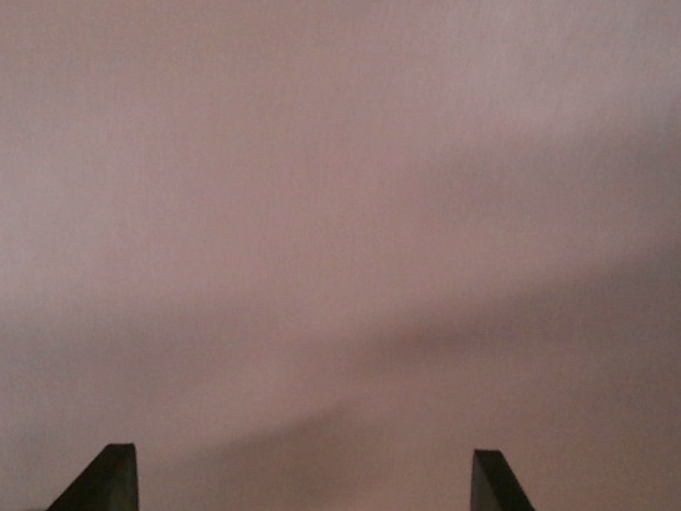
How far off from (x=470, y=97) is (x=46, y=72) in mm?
182

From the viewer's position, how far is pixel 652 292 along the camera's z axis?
25.7cm

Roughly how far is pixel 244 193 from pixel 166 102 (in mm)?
51

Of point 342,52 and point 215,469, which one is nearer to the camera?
point 342,52

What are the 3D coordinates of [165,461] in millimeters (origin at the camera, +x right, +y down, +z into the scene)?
(-82, 96, 263)

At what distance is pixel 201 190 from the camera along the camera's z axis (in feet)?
0.815

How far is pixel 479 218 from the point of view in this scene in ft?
0.825

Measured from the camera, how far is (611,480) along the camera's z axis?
0.267 meters

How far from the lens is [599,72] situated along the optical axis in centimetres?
24.5

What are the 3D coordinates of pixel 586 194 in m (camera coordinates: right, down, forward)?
(0.109, -0.027, 0.251)

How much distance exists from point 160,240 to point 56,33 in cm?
9.7

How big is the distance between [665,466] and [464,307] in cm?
12.5

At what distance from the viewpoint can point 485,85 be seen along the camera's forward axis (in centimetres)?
24.5

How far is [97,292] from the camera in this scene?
25.3cm

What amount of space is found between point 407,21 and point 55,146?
0.527ft

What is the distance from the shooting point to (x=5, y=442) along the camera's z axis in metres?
0.261

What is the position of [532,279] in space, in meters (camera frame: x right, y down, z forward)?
(0.086, 0.011, 0.255)

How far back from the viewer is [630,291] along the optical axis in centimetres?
25.7

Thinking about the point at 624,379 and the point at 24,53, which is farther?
the point at 624,379

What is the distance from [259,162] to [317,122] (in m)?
0.031
